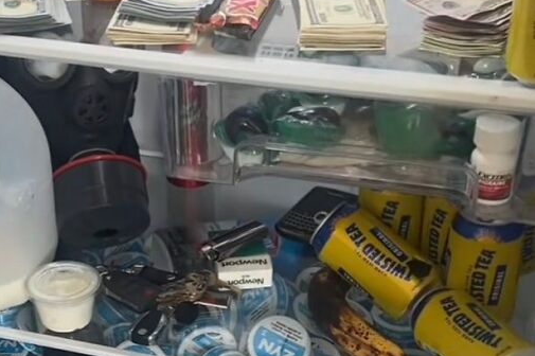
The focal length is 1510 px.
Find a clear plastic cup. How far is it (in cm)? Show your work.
Pixel: (65, 295)
Edges: (57, 332), (70, 262)
Span in pixels = √((70 − 57)² + (332 − 262)²) = 71 px
Actual span ≈ 6.3 cm
Depth = focal length × actual span ÷ span in pixels = 1510 × 6.3 ÷ 71 = 134.0 cm
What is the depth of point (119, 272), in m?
1.385
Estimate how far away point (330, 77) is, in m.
1.108
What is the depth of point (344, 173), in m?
1.252
